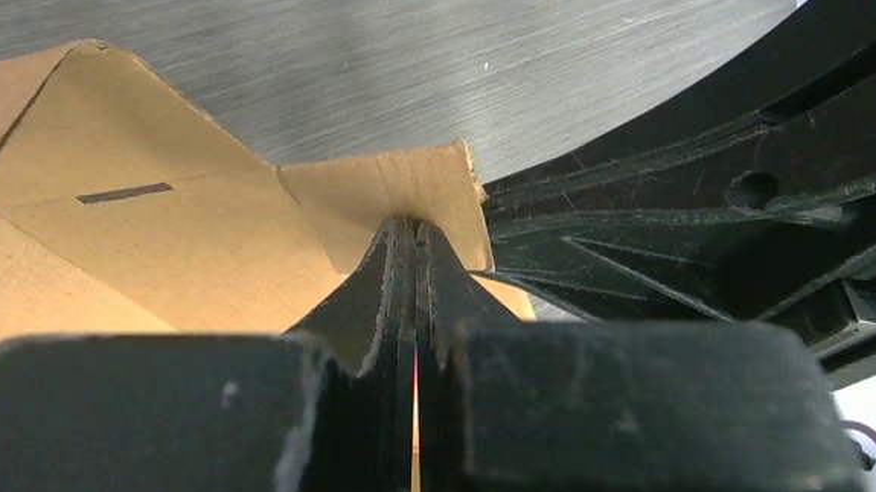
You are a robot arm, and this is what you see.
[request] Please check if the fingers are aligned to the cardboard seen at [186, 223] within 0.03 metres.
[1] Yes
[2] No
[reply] [2]
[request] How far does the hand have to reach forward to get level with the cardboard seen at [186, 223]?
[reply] 0.012 metres.
